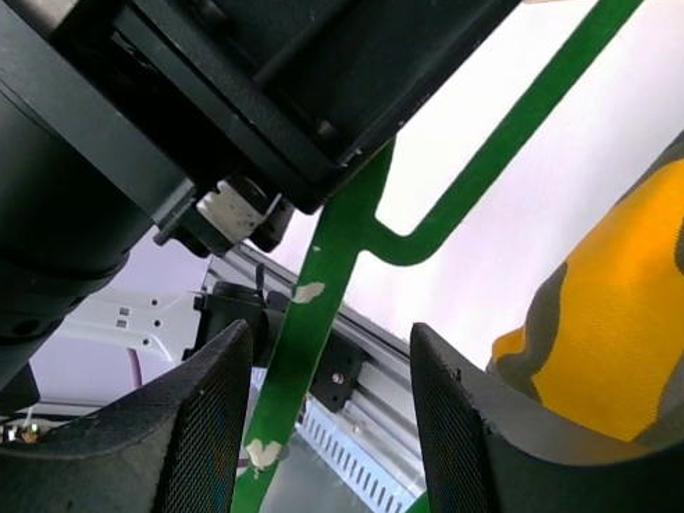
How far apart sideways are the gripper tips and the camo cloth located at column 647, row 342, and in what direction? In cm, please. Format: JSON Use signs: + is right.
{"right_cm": 8.0}
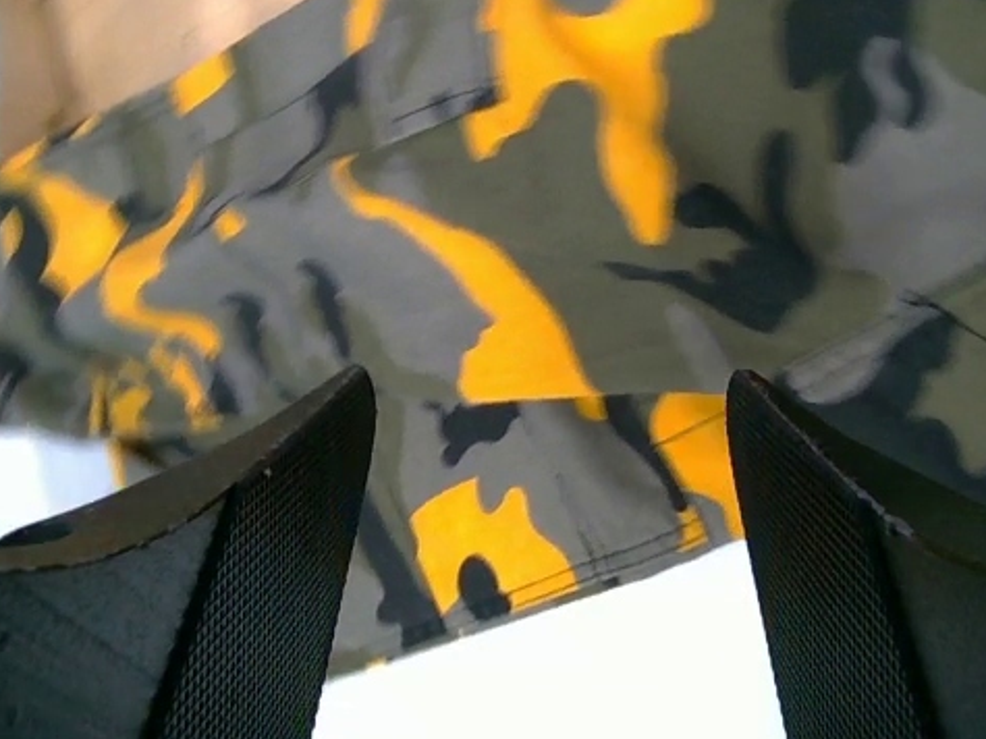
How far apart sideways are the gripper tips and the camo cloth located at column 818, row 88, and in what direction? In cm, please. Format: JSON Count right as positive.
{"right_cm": 7.8}
